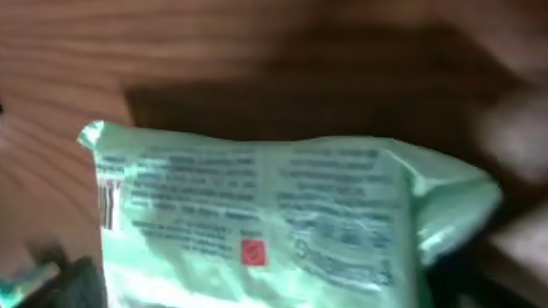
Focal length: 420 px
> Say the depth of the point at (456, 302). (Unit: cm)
Approximately 8.1 centimetres.
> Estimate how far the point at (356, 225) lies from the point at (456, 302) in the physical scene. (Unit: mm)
Approximately 23 millimetres.
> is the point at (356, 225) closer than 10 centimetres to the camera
Yep.
